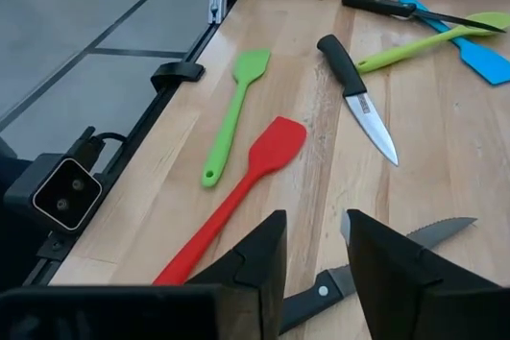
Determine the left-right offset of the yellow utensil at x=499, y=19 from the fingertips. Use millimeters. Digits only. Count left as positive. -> -239
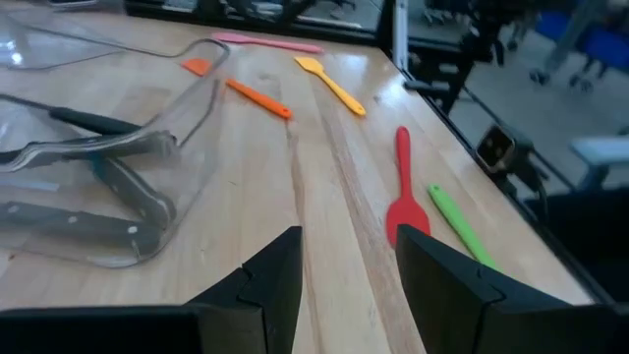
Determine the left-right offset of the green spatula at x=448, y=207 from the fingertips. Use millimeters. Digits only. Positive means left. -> -110
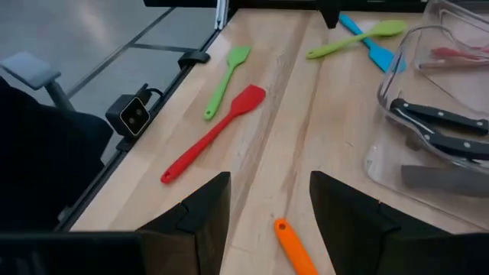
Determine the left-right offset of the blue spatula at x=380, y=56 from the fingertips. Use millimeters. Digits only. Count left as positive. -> -220
